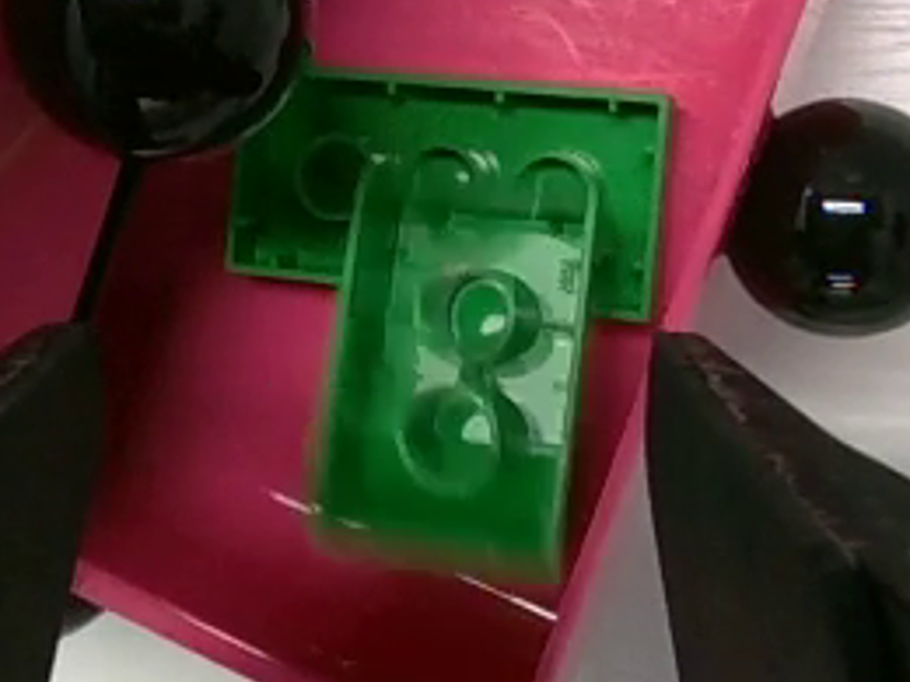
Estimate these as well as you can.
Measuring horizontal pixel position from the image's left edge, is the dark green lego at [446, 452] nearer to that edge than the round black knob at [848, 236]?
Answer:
Yes
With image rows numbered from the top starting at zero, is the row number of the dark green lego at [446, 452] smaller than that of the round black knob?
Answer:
No
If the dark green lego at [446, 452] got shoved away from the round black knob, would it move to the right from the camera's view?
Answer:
No
